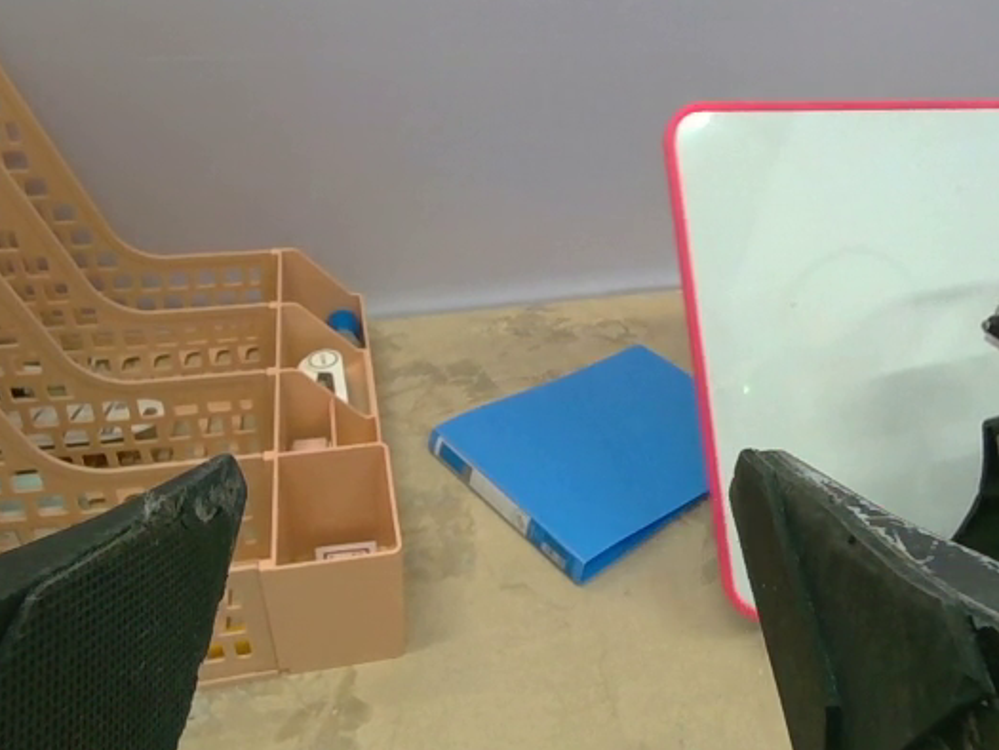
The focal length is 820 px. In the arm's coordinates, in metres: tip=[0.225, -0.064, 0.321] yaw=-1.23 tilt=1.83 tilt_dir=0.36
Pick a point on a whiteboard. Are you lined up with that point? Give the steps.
Whiteboard: at (868, 216)
Spot straight below the gripper: below the picture
Gap right in the picture ≈ 0.211 m
Gap up in the picture ≈ 0.346 m
Picture right, in the arm's axes = (cos(yaw), sin(yaw)) = (cos(-1.23), sin(-1.23)) = (0.334, -0.942)
Picture up, in the arm's axes = (-sin(yaw), cos(yaw)) = (0.942, 0.334)
Move = gap right * picture right + gap up * picture up = 0.211 * (0.334, -0.942) + 0.346 * (0.942, 0.334) = (0.396, -0.083) m
Target = tip + move = (0.225, -0.064) + (0.396, -0.083) = (0.621, -0.147) m
Length of the move = sqrt(0.396^2 + (-0.083)^2) = 0.405 m
Lined up (within 0.02 m)? 0.405 >= 0.02, so no
